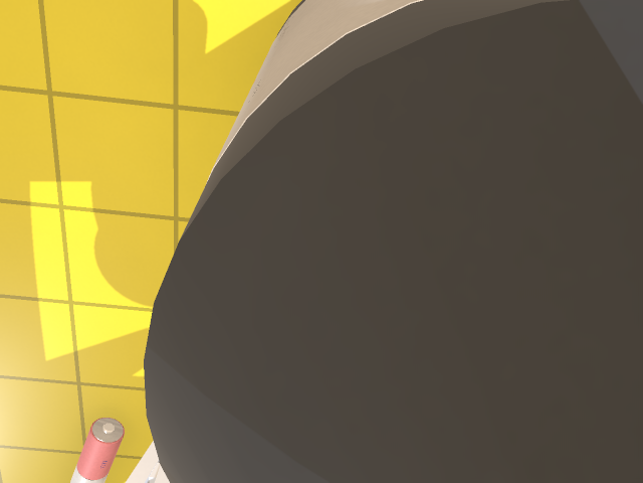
<question>Using depth, how far is the surface at 432,255 from the battery at 98,451? A rough figure will do.</question>
<answer>182 mm</answer>
<question>Depth comparison between the bottle at 416,255 and the battery at 98,451: which is farther?</question>
<answer>the battery</answer>
<question>Estimate how far from the lens the surface at 181,18 is. A rough figure will do.</question>
<answer>135 mm</answer>
<question>which is nearer, the surface at 125,65 or the surface at 52,463</question>
<answer>the surface at 125,65</answer>
<question>Estimate how far from the lens the surface at 61,344 is. A rough figure will do.</question>
<answer>177 mm</answer>
<question>Which one's nearer, the surface at 44,5 or the surface at 161,240?</question>
<answer>the surface at 44,5</answer>
